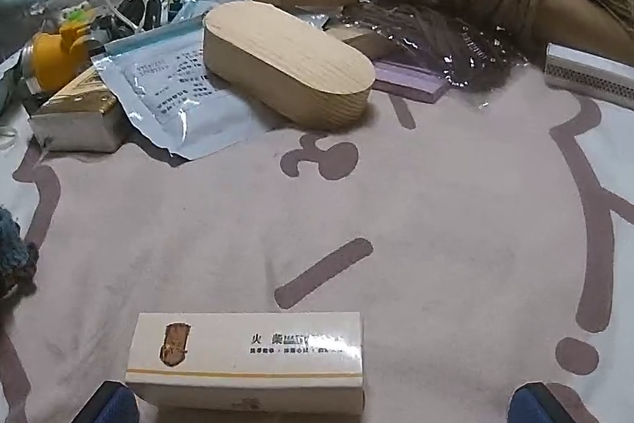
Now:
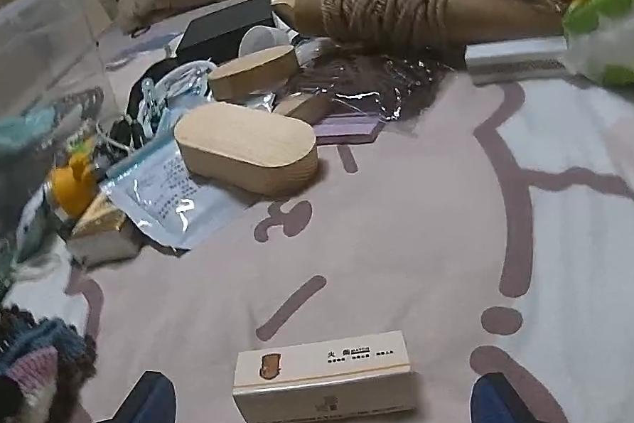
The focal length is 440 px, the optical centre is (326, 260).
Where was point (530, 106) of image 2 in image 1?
[608, 127]
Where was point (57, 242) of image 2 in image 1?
[20, 114]
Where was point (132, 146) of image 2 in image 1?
[142, 26]
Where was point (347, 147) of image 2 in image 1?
[401, 100]
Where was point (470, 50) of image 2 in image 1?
[552, 47]
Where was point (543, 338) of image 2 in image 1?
[618, 385]
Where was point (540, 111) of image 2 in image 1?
[618, 135]
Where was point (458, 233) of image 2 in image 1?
[535, 237]
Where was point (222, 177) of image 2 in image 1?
[249, 86]
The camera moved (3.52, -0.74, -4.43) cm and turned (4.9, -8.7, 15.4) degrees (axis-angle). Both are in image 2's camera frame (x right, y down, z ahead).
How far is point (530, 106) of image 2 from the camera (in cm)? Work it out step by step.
Same point in image 1: (608, 127)
Lens distortion: too large to triangulate
Estimated depth ≈ 20.8 cm
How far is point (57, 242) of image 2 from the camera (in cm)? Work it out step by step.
Same point in image 1: (20, 114)
Lens distortion: too large to triangulate
Estimated depth ≈ 31.4 cm
